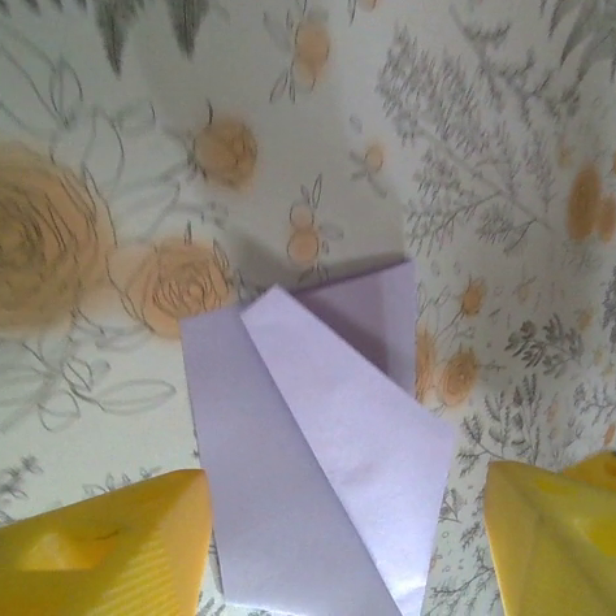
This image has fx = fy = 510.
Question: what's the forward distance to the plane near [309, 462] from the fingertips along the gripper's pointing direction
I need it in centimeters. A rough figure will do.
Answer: 6

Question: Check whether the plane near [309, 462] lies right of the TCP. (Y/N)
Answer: N.

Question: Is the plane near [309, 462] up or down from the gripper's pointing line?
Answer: down

